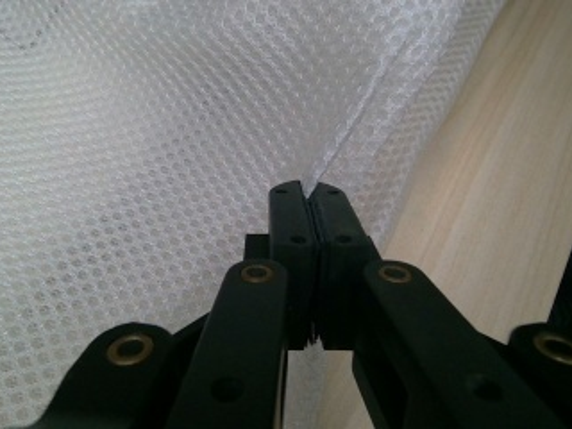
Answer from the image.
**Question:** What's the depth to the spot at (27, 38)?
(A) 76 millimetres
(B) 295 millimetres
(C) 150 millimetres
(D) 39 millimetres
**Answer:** (C) 150 millimetres

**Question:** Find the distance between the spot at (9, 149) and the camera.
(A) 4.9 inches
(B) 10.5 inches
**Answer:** (A) 4.9 inches

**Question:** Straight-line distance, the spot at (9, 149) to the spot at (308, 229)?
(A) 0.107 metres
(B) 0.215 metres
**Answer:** (A) 0.107 metres

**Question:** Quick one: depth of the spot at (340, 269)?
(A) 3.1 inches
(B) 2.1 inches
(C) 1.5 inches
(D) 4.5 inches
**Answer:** (A) 3.1 inches

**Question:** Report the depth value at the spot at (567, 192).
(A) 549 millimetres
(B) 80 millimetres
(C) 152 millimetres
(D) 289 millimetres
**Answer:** (C) 152 millimetres

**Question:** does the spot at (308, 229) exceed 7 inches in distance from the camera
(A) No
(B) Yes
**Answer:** (A) No

